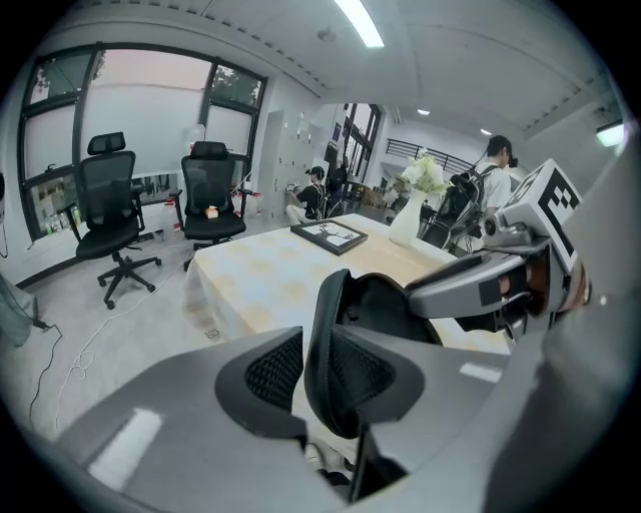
Prompt: What distance separates the surface at [184, 173] from the camera, in meters? Just the number.
Response: 1.02

Prompt: Give me the range from the camera to the surface at [304, 151]. I need it in meters. Just the number.
Response: 2.39

Prompt: Give the 3D distance separating the surface at [262, 175] and the surface at [219, 309]. I need it in meters. Just the number.
Response: 2.63

Prompt: Does the surface at [219, 309] lie farther from the camera than the surface at [262, 175]?
Response: no

Prompt: Which one is more distant from the lens: the surface at [284, 148] or the surface at [214, 235]?
Response: surface at [284, 148]

Prompt: Looking at this photo, what's the depth of the surface at [262, 177], in meters? Just the number.
Response: 2.31

Prompt: Estimate the true distance between the surface at [262, 177] and the surface at [184, 173]. I need it in meters. Just the number.
Response: 1.43

